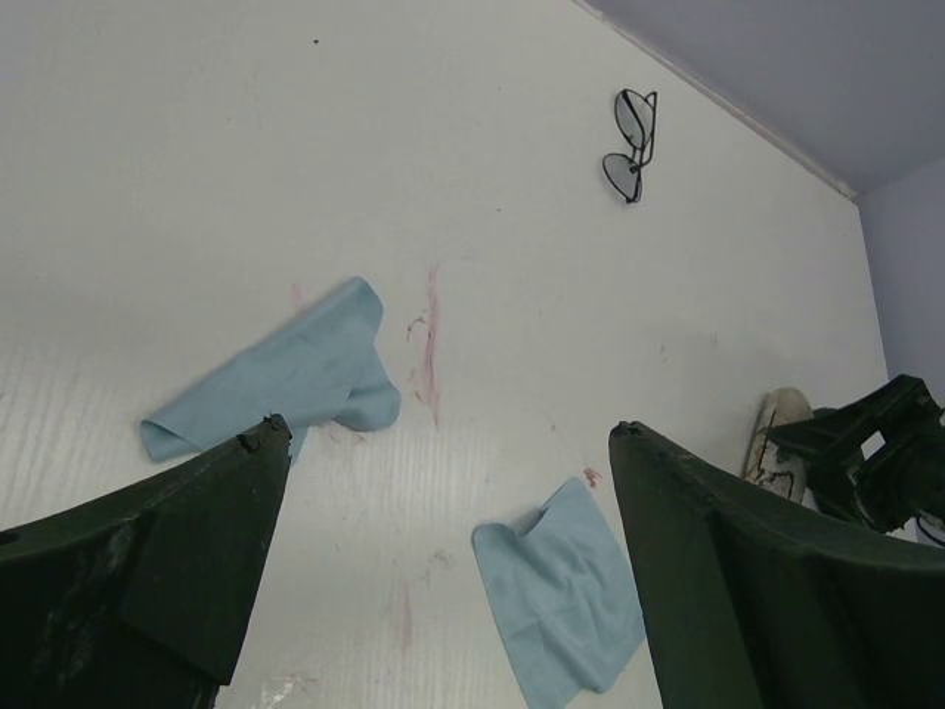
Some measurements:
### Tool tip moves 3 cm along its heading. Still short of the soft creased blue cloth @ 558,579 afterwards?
yep

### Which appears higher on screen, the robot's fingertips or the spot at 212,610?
the robot's fingertips

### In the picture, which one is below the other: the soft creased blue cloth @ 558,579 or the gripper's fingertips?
the soft creased blue cloth @ 558,579

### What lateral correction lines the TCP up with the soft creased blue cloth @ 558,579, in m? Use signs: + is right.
+0.06

